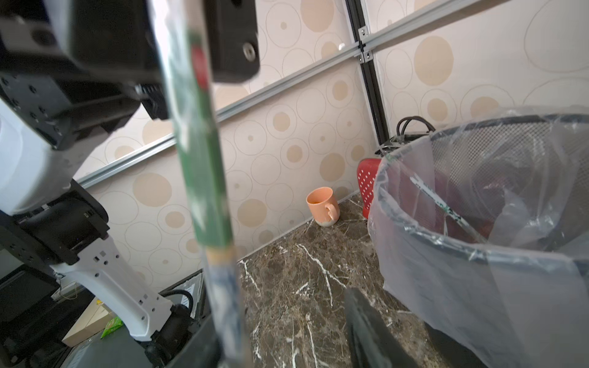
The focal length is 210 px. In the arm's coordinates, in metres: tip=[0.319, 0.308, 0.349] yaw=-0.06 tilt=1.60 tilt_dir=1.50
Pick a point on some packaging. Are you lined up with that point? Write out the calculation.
Packaging: at (500, 293)
Spot straight below the gripper: below the image
Offset right in the image ≈ 0.124 m
Offset up in the image ≈ 0.041 m
Image right, in the arm's axes = (cos(yaw), sin(yaw)) = (cos(-0.06), sin(-0.06)) = (0.998, -0.060)
Image up, in the arm's axes = (-sin(yaw), cos(yaw)) = (0.060, 0.998)
Move = offset right × image right + offset up × image up = 0.124 × (0.998, -0.060) + 0.041 × (0.060, 0.998) = (0.126, 0.033) m
Target = tip + move = (0.319, 0.308) + (0.126, 0.033) = (0.445, 0.341) m
Distance to move = √(0.126² + 0.033²) = 0.130 m
Lined up (within 0.02 m)? 0.130 ≥ 0.02, so no
